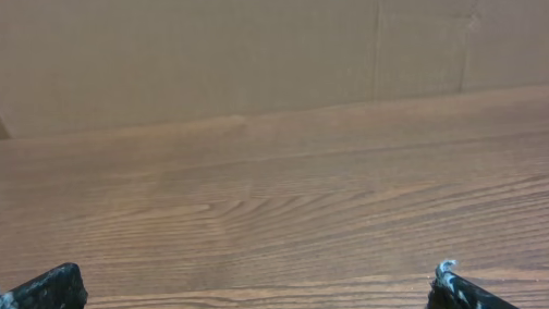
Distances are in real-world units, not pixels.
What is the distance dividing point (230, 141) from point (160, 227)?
0.643ft

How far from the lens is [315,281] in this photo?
0.298m

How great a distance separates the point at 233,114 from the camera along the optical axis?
62.6cm

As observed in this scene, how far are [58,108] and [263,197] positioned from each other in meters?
0.447

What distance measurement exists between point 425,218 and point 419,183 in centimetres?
5.9

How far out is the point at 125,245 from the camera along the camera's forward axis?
358 mm

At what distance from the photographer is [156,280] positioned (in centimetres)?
31.3

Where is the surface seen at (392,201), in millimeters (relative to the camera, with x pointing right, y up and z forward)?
(125, -50, 379)

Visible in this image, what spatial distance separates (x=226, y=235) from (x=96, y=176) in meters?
0.244

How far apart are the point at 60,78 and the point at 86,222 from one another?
321 millimetres

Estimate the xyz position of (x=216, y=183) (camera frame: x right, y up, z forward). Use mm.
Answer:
(-73, -36, 441)

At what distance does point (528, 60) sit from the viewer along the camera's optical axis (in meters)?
0.593

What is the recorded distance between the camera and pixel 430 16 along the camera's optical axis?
0.557 metres

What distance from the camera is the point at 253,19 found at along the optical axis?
0.551m

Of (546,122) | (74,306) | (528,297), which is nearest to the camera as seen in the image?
(74,306)

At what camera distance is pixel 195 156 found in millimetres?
510

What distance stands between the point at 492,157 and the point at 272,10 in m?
0.365

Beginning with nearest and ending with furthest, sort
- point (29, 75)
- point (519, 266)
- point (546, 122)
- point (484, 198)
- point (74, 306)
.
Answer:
point (74, 306)
point (519, 266)
point (484, 198)
point (546, 122)
point (29, 75)

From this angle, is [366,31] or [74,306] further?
[366,31]

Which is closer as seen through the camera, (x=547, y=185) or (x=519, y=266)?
(x=519, y=266)

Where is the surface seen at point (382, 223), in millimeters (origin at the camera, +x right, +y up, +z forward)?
(106, -68, 350)

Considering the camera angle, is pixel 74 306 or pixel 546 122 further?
pixel 546 122

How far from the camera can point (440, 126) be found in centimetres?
51.1
